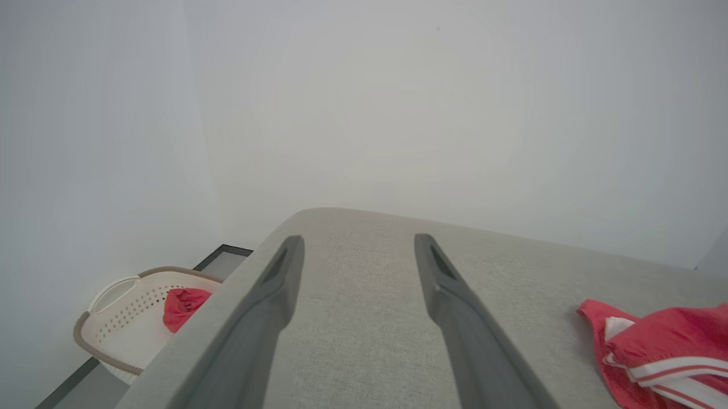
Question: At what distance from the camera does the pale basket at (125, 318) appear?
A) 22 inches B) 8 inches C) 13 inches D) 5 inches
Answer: A

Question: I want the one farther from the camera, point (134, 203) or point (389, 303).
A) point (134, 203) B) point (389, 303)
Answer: A

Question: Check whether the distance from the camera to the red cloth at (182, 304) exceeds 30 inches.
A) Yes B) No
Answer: B

